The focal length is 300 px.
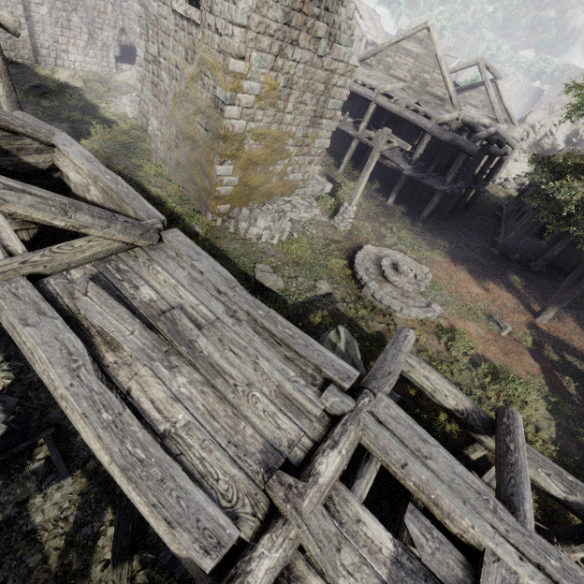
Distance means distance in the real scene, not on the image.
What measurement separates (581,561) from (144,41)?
984 inches

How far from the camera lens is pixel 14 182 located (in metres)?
3.52

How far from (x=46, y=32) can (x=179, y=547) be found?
31434 mm

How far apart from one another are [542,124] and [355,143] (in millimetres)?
27539

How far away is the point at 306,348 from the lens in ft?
15.0

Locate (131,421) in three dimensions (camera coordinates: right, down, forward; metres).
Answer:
(-1.73, 1.39, 3.20)

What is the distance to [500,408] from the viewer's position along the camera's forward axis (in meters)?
5.62

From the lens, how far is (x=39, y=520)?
575cm

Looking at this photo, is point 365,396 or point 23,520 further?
point 23,520

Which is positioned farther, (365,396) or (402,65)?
(402,65)

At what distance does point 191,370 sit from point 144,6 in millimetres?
19041

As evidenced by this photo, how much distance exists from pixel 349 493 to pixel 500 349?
11.0 m

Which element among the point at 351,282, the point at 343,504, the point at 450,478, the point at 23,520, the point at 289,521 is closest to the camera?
the point at 289,521

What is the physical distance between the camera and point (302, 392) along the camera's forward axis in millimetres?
4137

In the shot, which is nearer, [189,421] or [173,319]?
[189,421]

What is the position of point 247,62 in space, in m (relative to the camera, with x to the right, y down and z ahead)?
(-1.42, -7.31, 9.56)

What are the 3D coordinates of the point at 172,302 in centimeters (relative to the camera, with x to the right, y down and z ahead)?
(-186, 17, 465)

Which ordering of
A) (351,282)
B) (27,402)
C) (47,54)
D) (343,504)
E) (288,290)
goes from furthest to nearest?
(47,54) → (351,282) → (288,290) → (27,402) → (343,504)

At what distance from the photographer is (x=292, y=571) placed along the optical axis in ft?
9.32

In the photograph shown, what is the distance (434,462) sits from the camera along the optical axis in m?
3.83

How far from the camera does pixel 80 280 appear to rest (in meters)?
4.12

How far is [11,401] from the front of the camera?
6.50 m

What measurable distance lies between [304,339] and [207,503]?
8.02ft
